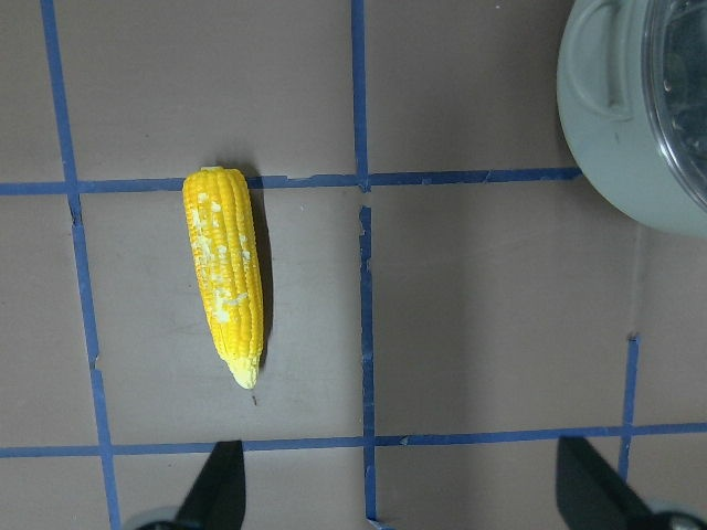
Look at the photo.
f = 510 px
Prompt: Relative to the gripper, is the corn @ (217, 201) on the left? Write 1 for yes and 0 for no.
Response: 1

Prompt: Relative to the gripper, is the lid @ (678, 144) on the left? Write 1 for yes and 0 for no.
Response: 0

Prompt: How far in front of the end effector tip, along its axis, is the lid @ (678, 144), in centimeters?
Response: approx. 14.5 centimeters

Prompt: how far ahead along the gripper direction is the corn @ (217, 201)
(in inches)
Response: approx. 9.0 inches

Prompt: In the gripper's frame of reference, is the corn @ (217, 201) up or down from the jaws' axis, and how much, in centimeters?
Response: up 8.1 centimeters

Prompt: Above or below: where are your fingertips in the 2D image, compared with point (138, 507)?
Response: above

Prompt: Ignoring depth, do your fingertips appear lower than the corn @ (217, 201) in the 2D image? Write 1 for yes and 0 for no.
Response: 1

